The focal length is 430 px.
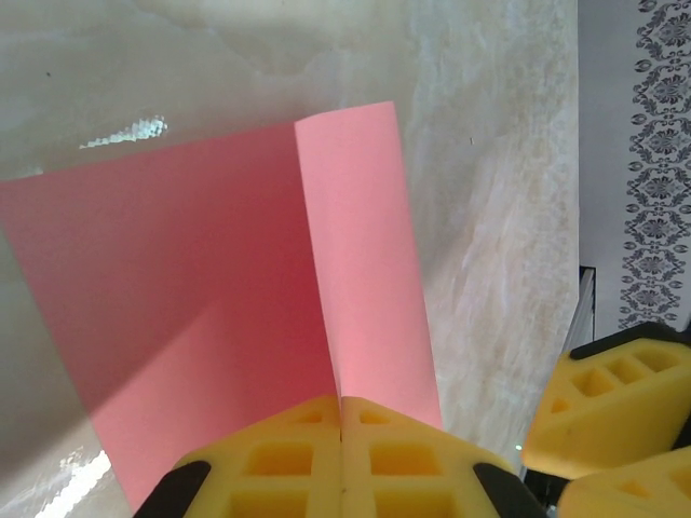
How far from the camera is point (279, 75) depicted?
0.121m

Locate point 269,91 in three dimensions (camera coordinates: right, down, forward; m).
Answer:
(-0.019, -0.048, 0.119)

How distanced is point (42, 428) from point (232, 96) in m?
0.086

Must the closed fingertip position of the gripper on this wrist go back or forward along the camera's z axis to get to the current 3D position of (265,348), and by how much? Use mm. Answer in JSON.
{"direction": "forward", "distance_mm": 34}

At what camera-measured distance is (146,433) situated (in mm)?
101

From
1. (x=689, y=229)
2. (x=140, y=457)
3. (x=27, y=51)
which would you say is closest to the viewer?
(x=27, y=51)

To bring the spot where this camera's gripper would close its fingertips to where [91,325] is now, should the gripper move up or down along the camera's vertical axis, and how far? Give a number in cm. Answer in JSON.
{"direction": "up", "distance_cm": 2.1}

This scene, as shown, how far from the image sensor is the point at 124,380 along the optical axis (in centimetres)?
9.5

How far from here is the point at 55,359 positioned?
3.31 inches

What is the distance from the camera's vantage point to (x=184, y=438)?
0.109 m

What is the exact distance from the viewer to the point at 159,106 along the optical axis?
3.73 inches

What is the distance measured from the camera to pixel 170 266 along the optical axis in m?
0.101

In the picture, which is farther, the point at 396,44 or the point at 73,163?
the point at 396,44

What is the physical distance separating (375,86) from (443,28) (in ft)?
0.213

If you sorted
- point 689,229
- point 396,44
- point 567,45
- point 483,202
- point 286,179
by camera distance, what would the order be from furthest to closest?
point 689,229 → point 567,45 → point 483,202 → point 396,44 → point 286,179

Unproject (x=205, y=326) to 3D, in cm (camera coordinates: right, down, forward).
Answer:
(-3.5, 1.7, 11.0)

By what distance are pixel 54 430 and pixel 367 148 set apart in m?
0.125

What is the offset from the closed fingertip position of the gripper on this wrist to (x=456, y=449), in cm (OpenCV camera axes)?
(1.8, -0.5, -2.6)

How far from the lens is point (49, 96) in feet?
0.256

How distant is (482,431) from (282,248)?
245mm

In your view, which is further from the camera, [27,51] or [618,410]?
[618,410]

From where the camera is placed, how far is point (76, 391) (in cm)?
8.8

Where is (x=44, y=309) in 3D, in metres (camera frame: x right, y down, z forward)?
(-0.057, 0.009, 0.081)

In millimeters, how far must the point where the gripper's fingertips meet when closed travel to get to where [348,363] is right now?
68

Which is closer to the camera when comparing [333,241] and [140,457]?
[140,457]
